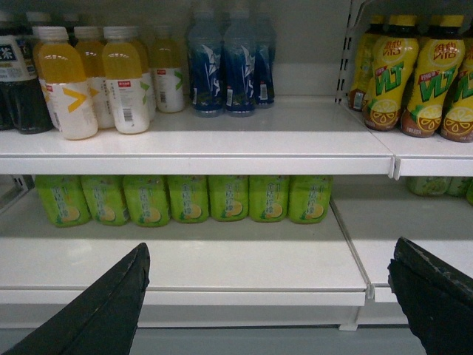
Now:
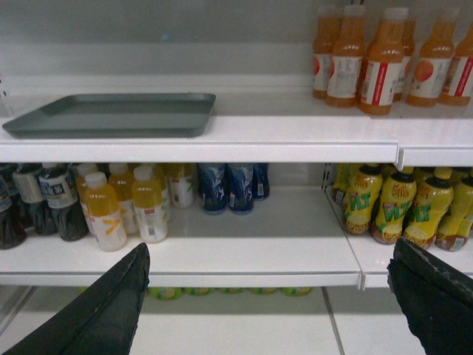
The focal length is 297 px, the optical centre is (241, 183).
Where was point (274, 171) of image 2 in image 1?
[280, 78]
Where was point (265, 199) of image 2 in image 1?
[269, 106]
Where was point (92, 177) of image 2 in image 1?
[48, 30]
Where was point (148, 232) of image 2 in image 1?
[124, 117]
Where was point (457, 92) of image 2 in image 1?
out of view
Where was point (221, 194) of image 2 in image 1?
[216, 88]
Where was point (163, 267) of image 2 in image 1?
[141, 151]
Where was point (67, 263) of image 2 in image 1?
[19, 149]
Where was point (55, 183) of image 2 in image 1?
[2, 43]
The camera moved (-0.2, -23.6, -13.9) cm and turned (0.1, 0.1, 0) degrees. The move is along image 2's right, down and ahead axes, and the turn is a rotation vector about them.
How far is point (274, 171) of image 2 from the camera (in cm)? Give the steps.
Same point in image 1: (280, 78)
Lens distortion: small
With the camera's turn undone = (280, 78) rotated by (-0.1, -0.1, 0) degrees = (279, 79)
Disparity in y = 79 − 171 = -92 px
Pixels from centre = 79 − 183 = -104 px
Depth = (focal length × move down − pixels from centre × move ahead) ÷ disparity = (297 × (-23.6) − (-104) × (-13.9)) ÷ (-92) = (-7009.2 − 1445.6) ÷ (-92) = -8454.8 ÷ (-92) = 91.9 cm
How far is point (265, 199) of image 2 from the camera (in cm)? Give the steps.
Same point in image 1: (269, 106)
Lens distortion: small
With the camera's turn undone = (269, 106) rotated by (-0.1, -0.1, 0) degrees = (268, 107)
Disparity in y = 107 − 199 = -92 px
Pixels from centre = 107 − 183 = -76 px
Depth = (focal length × move down − pixels from centre × move ahead) ÷ disparity = (297 × (-23.6) − (-76) × (-13.9)) ÷ (-92) = (-7009.2 − 1056.4) ÷ (-92) = -8065.6 ÷ (-92) = 87.7 cm
